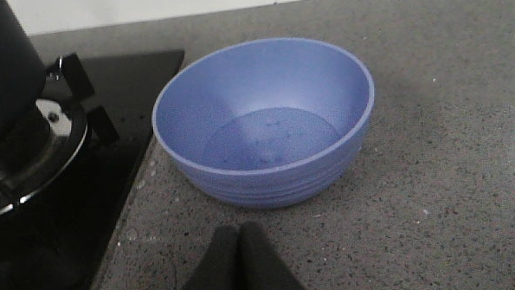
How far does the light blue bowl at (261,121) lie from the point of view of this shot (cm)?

Estimated at 35.0 cm.

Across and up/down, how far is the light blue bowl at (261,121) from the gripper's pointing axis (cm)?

The alignment correction needed for the light blue bowl at (261,121) in the gripper frame is 2.0 cm to the right and 3.7 cm down.

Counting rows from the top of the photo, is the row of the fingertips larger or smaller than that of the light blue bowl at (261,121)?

The row number is larger for the fingertips.

